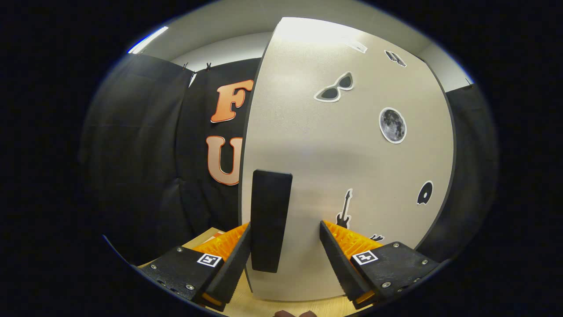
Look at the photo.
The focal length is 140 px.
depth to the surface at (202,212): 78 cm
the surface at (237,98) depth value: 69 cm
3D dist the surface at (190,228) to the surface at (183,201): 23 cm
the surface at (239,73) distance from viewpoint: 69 cm
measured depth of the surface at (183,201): 77 cm
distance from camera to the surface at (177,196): 73 cm
